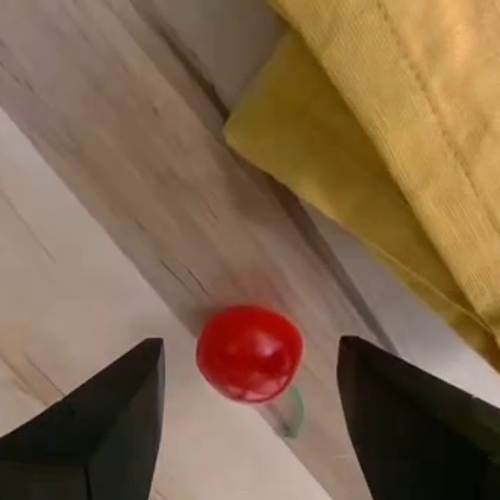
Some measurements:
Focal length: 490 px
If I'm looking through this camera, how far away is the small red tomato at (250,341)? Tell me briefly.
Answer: The range from the camera to the small red tomato at (250,341) is 11.6 cm.
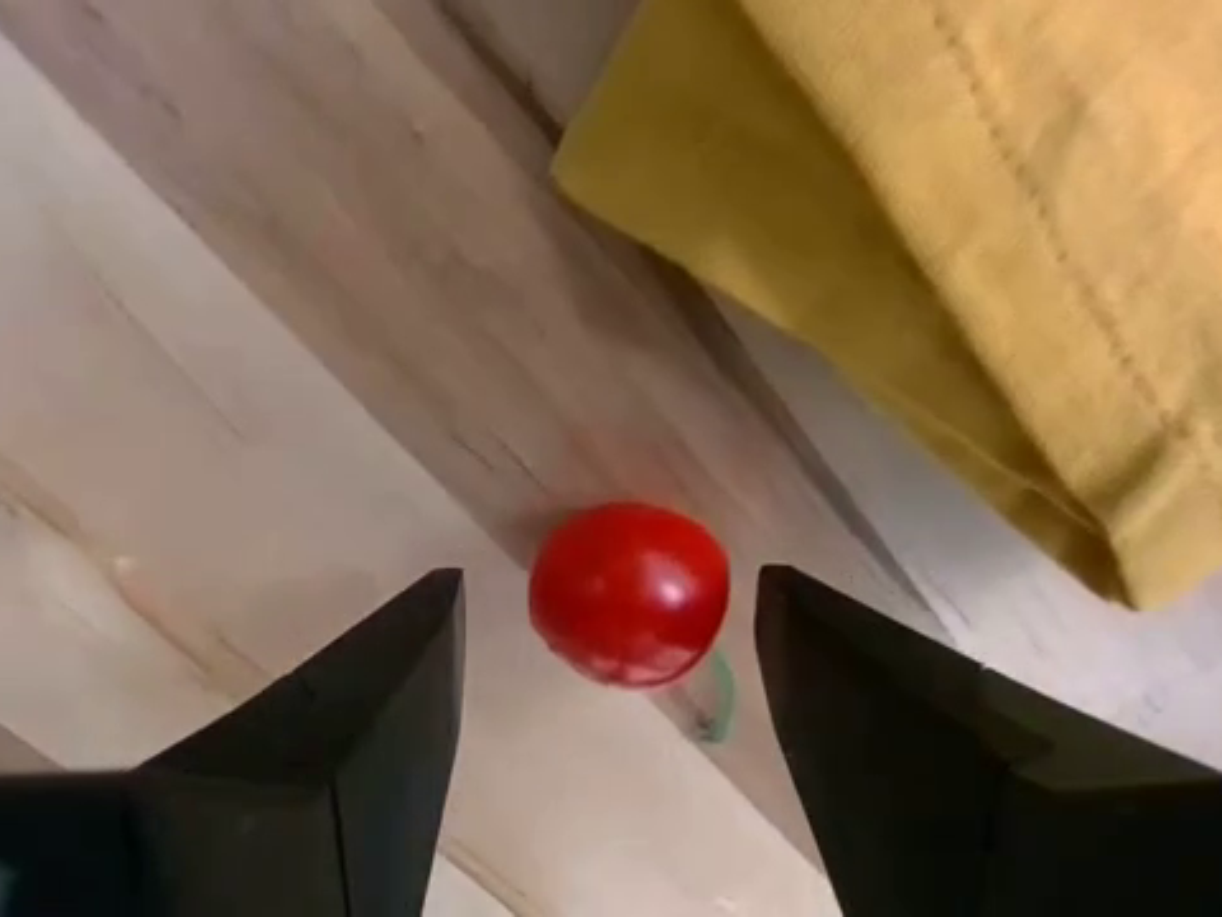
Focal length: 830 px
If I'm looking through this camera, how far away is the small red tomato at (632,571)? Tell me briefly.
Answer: The range from the camera to the small red tomato at (632,571) is 10.1 cm.
